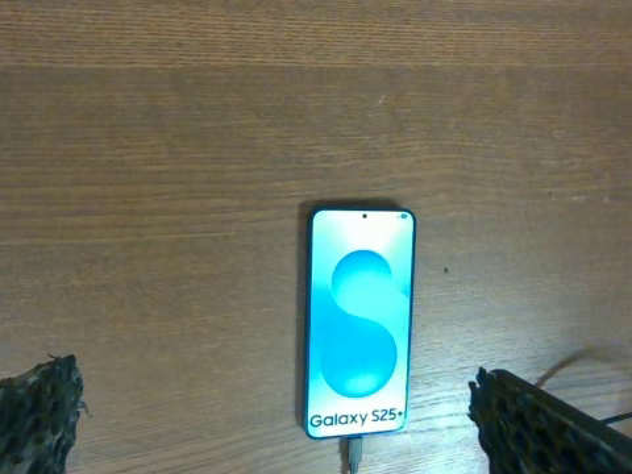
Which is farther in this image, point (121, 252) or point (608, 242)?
point (608, 242)

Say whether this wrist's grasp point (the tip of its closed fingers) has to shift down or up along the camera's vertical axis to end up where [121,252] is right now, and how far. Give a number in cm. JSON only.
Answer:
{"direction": "up", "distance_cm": 2.4}

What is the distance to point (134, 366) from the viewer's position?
0.861ft

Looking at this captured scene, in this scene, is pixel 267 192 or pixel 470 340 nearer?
pixel 267 192

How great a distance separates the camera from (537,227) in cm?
34.4

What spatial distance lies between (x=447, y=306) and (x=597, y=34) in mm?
245

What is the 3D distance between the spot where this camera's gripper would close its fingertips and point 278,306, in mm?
194

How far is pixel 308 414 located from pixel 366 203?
0.490 ft

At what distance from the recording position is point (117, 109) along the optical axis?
0.25m

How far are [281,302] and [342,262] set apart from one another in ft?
0.16

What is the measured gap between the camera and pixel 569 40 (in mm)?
342

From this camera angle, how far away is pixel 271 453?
0.29 m

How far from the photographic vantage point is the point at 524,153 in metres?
0.34

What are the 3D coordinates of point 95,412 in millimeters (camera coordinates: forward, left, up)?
(257, 138, -110)

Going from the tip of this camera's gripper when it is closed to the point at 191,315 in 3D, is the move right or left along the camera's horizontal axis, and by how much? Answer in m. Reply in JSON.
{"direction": "left", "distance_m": 0.073}

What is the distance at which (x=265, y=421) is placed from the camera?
11.39 inches

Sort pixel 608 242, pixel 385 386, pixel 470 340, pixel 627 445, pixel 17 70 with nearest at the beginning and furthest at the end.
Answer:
1. pixel 627 445
2. pixel 17 70
3. pixel 385 386
4. pixel 470 340
5. pixel 608 242

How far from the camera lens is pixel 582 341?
363 millimetres

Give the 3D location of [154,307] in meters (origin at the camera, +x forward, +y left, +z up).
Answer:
(0.264, 0.102, -0.045)

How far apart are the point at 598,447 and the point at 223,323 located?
0.24 m

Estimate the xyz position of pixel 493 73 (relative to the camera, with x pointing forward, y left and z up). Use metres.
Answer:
(0.324, -0.130, 0.121)

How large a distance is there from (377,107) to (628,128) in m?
0.22

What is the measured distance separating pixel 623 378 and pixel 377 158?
290mm

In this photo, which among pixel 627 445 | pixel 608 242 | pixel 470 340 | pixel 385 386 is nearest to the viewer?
pixel 627 445

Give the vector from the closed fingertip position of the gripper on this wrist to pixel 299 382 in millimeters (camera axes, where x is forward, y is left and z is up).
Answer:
(200, 4, -67)

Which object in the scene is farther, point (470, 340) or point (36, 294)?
point (470, 340)

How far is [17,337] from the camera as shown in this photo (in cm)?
24.2
